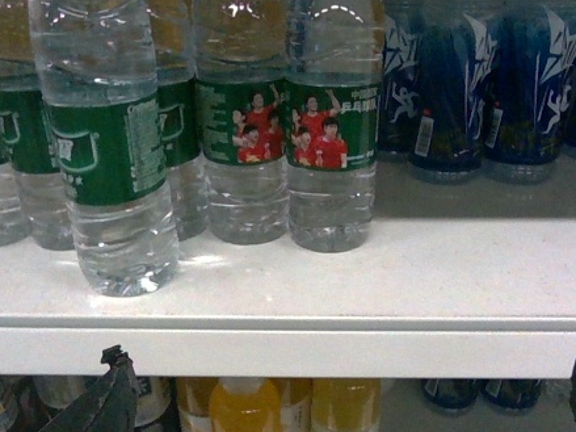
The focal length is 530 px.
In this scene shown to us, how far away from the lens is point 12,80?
335 millimetres

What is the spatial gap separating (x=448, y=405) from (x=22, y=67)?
550 millimetres

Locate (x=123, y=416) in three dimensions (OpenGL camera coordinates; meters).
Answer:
(-0.029, -0.036, -0.091)

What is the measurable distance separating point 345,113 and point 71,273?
212mm

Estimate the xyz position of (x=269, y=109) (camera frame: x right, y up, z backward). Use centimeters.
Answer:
(-1.2, 7.0, -35.4)

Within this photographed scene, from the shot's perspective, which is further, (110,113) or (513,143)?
(513,143)

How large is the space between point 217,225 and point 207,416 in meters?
0.204

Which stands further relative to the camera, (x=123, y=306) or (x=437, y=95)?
(x=437, y=95)

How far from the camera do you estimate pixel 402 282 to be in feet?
1.121

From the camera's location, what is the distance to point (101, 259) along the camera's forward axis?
0.315 m

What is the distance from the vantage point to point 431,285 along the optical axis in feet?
1.109

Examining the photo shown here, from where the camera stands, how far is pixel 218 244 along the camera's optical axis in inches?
15.53

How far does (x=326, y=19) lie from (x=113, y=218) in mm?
171

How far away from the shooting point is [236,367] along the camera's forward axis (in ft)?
1.009

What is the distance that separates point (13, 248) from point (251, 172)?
0.188 metres

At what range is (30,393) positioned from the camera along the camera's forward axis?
0.523m

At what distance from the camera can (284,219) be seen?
0.398m

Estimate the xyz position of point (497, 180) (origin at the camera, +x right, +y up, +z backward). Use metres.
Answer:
(0.202, 0.034, -0.500)

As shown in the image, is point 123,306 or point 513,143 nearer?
point 123,306

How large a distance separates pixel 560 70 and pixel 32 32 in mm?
407

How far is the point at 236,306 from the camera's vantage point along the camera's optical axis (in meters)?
0.321
